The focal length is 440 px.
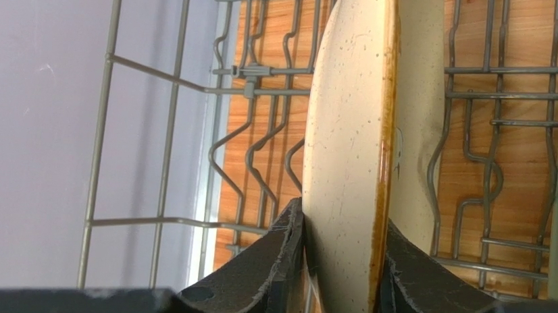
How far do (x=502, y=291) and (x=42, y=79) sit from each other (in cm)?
30.2

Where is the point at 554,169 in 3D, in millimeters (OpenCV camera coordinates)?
(156, 7, 228)

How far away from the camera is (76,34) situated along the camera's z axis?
301 millimetres

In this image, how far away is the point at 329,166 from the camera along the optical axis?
11.2 cm

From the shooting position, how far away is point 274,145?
1.069 feet

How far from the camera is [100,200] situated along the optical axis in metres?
0.315

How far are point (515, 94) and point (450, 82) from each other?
4.0 cm

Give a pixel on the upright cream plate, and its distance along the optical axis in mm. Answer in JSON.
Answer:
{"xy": [352, 114], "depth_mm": 104}

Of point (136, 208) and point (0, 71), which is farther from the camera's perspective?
point (136, 208)

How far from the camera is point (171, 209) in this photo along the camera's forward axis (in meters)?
0.347

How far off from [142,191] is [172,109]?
0.064m

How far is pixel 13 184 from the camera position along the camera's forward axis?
0.277 m

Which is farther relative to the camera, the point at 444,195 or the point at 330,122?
the point at 444,195

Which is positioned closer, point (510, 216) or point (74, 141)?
point (510, 216)

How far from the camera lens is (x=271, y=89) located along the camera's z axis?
0.327 metres

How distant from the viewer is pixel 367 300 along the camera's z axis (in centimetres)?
9.7

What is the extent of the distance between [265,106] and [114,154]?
0.110 m

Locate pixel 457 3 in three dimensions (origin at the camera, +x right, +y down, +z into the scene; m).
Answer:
(0.114, -0.098, 0.266)
